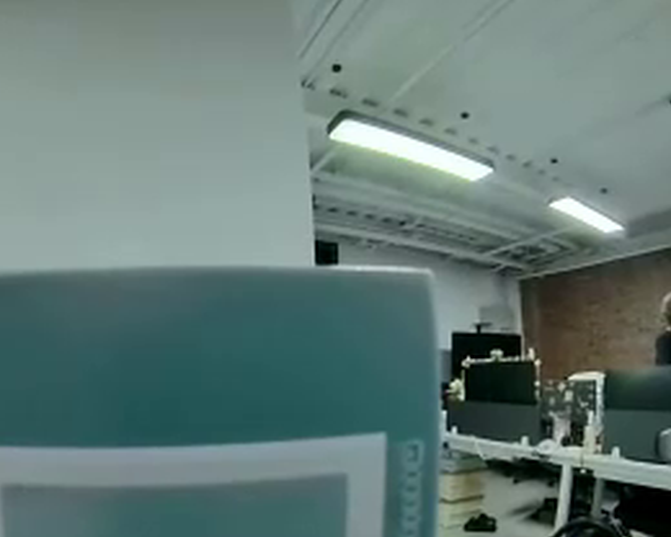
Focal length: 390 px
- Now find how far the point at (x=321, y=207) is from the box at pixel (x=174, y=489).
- 13.6 ft
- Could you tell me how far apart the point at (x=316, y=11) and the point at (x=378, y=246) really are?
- 10.7 ft
